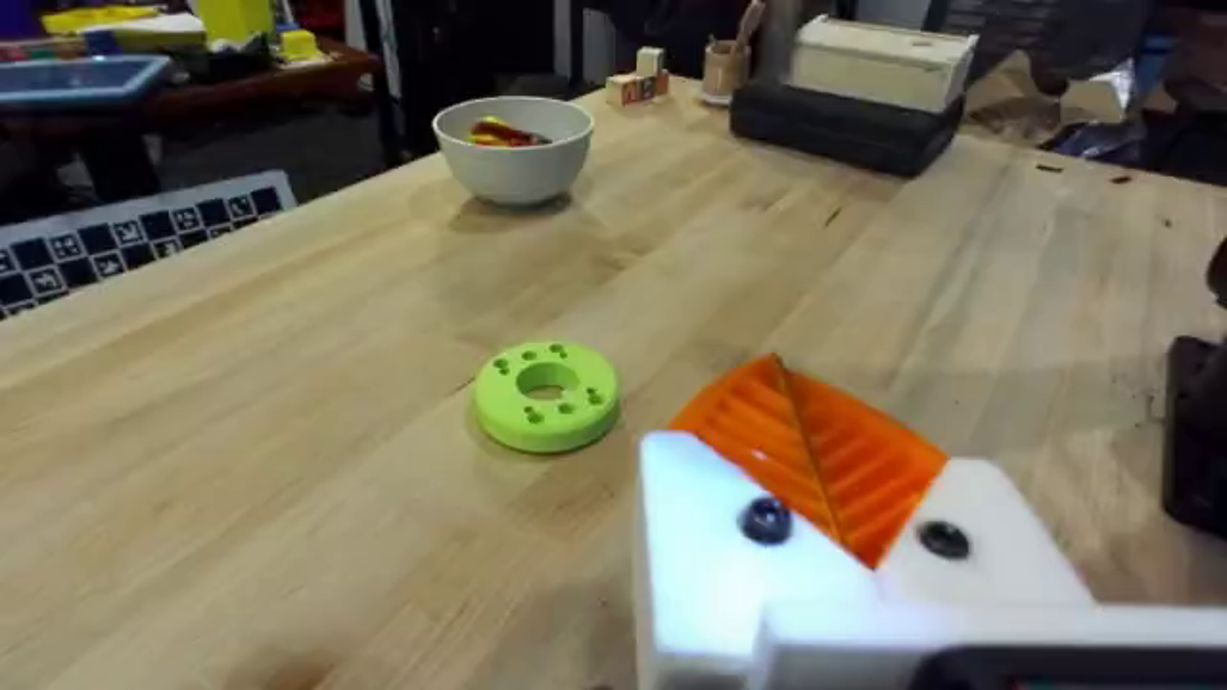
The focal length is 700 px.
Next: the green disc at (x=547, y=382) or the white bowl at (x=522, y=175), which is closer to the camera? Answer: The green disc
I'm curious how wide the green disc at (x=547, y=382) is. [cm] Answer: 8.6 centimeters
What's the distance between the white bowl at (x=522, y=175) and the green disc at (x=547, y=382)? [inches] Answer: 9.9 inches
